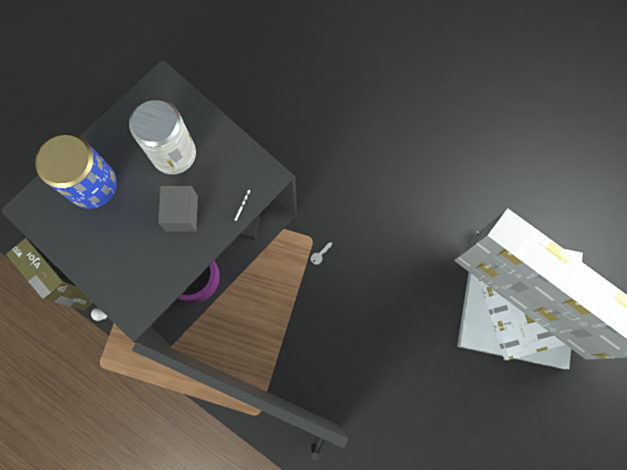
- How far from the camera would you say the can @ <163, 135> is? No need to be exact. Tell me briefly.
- I'd estimate 78 centimetres.
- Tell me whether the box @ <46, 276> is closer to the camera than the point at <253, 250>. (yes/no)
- Yes.
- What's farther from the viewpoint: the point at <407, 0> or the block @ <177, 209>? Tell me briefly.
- It's the point at <407, 0>.
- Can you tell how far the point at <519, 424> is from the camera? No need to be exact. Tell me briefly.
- Its depth is about 105 centimetres.
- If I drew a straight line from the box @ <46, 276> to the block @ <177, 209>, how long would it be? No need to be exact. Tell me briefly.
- ~25 centimetres
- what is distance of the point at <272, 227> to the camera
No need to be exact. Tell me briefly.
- Close to 111 centimetres.
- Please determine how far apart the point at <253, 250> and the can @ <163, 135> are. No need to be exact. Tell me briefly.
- The distance is about 36 centimetres.
